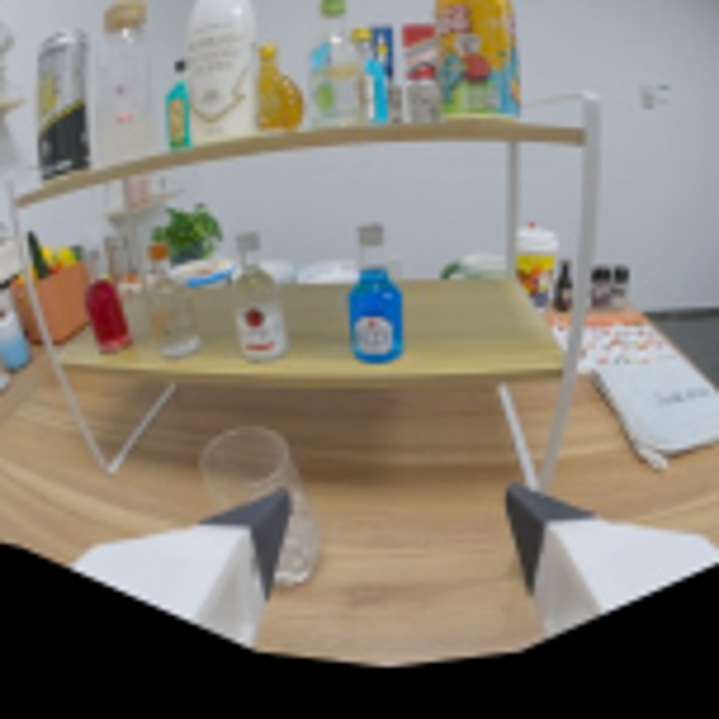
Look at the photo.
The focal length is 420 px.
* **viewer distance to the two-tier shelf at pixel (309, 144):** 8.7 inches
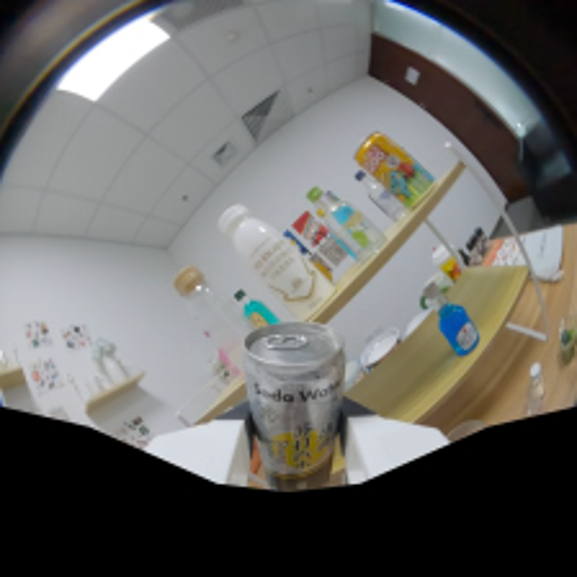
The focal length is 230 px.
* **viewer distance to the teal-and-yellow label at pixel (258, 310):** 13.8 inches
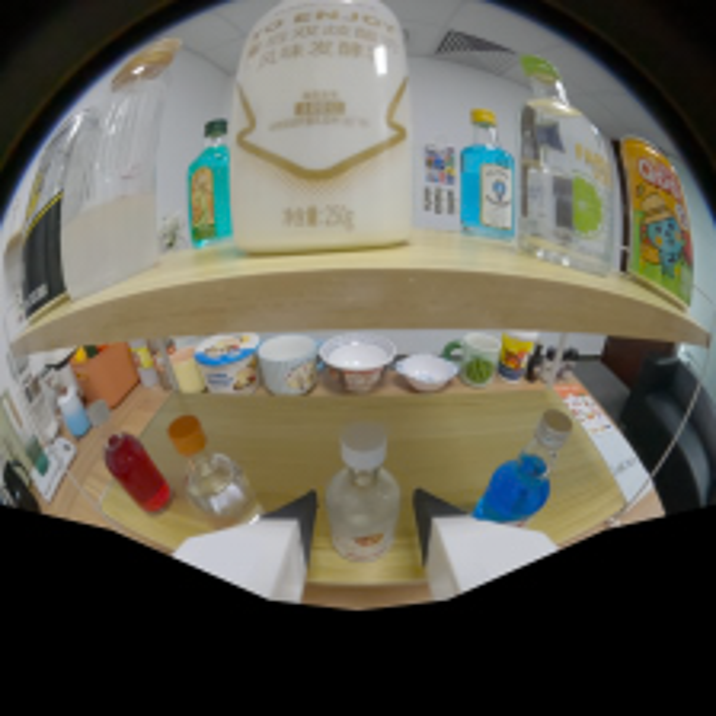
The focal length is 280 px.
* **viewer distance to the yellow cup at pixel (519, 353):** 21.0 inches
